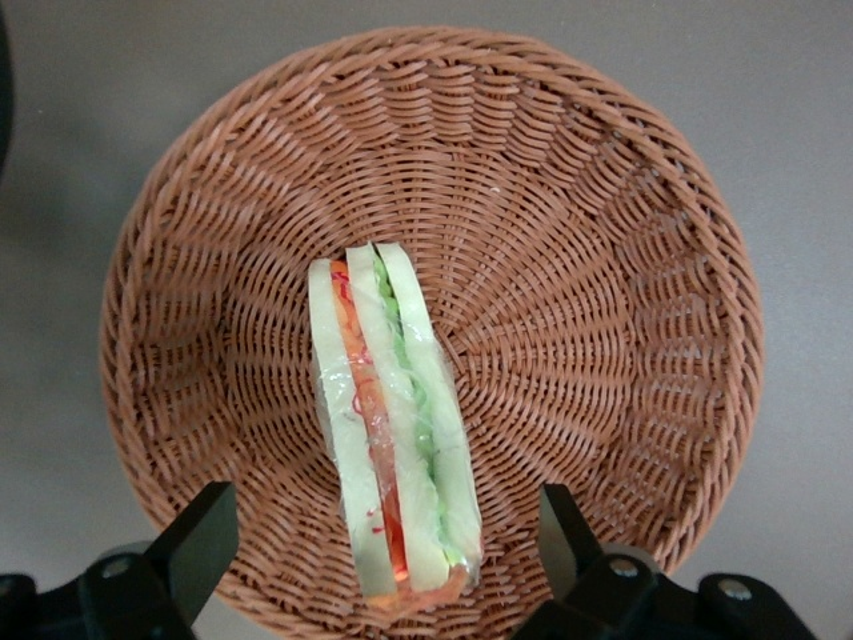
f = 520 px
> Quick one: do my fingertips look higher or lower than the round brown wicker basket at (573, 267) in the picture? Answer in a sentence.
The fingertips are lower in the picture.
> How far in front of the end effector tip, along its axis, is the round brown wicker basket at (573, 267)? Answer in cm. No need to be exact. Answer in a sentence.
Depth-wise, along the approach, the round brown wicker basket at (573, 267) lies in front of the fingers by 11 centimetres.
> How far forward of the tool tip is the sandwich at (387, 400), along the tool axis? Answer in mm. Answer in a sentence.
In the pointing direction, the distance still to close between the jaws and the sandwich at (387, 400) is 38 millimetres.
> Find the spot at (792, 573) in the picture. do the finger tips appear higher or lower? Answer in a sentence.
In the picture, the finger tips appear higher than the spot at (792, 573).
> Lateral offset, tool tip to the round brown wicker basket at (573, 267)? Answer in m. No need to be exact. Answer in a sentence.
Seen from the wrist camera, the round brown wicker basket at (573, 267) is offset from the fingertips by 0.08 metres to the right.
